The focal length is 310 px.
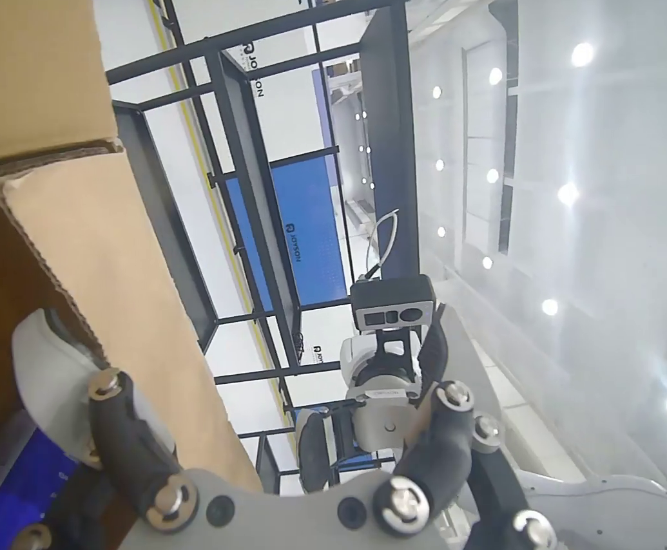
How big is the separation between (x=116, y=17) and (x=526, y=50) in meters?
4.254

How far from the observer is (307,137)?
8.781 ft

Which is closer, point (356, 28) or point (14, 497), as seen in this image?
point (14, 497)

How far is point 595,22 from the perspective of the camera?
10.179 feet

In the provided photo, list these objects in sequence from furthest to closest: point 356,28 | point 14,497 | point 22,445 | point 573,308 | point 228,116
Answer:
point 573,308 → point 356,28 → point 228,116 → point 22,445 → point 14,497

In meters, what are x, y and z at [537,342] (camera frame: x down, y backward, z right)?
(0.984, -4.743, 2.941)

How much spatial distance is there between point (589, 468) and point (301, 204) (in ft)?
16.842

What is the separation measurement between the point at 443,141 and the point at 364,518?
5.819 meters

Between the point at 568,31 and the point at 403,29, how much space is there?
4162 millimetres

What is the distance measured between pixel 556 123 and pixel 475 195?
1.358 m

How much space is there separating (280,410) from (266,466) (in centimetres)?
207.6

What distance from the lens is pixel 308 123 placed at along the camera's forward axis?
103.70 inches

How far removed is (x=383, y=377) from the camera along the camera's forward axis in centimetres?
29.4

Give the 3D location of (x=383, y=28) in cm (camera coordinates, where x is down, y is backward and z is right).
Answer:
(-46.6, -60.9, 9.4)

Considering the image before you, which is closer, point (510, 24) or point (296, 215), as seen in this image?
point (296, 215)

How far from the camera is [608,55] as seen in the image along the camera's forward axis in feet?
10.262

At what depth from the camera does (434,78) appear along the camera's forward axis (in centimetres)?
491.3

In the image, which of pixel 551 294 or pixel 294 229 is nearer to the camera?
pixel 294 229

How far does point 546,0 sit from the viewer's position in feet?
11.281

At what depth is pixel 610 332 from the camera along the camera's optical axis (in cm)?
381.7

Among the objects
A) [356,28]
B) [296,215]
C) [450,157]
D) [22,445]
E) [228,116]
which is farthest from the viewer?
[450,157]

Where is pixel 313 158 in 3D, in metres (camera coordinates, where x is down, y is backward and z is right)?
(-1.018, -2.750, -0.176)

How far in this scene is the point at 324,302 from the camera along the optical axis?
3.354 m
